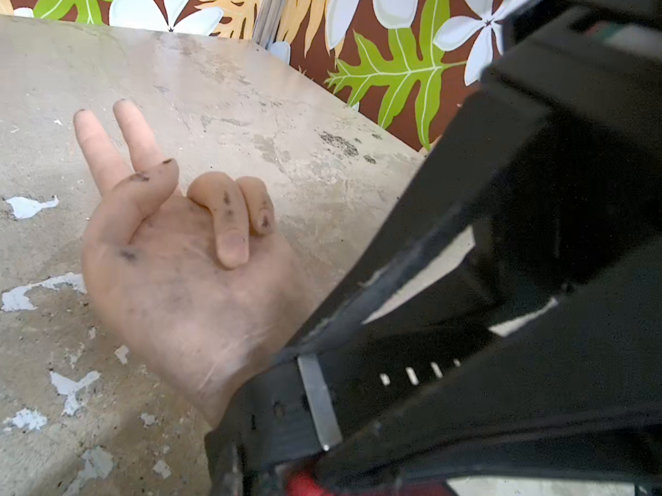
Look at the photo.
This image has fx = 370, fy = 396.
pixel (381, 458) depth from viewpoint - 8 cm
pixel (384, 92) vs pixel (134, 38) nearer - pixel (134, 38)
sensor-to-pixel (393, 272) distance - 9 cm
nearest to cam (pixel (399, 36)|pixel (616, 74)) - pixel (616, 74)
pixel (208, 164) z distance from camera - 34 cm
